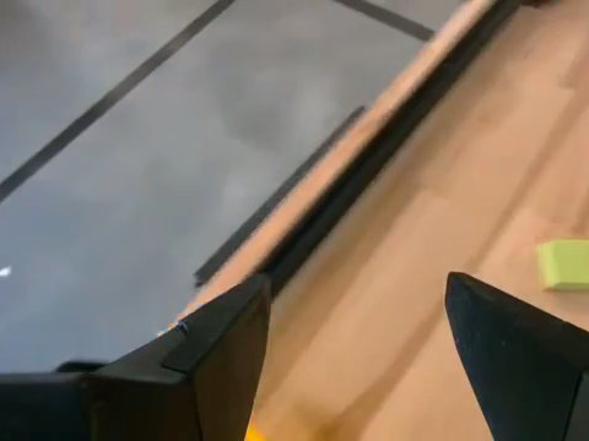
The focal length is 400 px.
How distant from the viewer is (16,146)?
1.68 meters

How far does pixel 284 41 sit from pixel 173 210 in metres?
0.86

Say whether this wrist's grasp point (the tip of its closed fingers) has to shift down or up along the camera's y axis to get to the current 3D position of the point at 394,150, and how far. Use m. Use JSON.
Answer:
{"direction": "up", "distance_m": 0.075}

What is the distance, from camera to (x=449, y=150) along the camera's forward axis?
0.30 m

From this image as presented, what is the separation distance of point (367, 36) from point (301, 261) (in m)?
1.57

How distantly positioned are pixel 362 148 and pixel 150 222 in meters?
1.24

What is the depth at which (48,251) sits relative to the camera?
1430 mm

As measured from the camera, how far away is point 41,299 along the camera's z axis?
135.3cm

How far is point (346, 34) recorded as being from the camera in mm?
1635

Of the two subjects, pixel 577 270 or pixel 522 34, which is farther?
pixel 522 34

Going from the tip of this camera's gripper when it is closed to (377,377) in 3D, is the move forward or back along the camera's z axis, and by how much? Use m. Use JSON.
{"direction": "forward", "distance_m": 0.134}

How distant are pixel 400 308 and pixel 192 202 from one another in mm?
1237

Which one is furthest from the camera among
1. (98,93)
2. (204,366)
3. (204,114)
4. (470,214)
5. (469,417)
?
(98,93)

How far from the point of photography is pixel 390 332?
0.829ft

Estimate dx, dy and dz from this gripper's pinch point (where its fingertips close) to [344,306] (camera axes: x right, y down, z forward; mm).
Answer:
(14, 38, 158)

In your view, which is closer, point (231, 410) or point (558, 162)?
point (231, 410)

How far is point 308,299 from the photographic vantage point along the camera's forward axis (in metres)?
0.27

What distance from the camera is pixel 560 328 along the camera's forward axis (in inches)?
2.72

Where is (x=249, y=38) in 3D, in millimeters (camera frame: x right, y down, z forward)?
(-189, -784, 1733)

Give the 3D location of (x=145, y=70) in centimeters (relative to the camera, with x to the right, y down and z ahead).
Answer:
(-63.1, -64.2, 175.2)

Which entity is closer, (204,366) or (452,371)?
(204,366)

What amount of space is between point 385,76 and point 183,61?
2.831 ft

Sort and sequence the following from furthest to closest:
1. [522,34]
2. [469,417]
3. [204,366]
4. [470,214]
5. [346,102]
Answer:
[346,102]
[522,34]
[470,214]
[469,417]
[204,366]

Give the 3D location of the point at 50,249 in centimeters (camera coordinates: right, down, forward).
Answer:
(-83.5, 10.0, 143.4)

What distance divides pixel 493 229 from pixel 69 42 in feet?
7.19

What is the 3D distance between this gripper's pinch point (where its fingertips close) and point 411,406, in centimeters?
16.3

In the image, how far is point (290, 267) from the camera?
0.28 meters
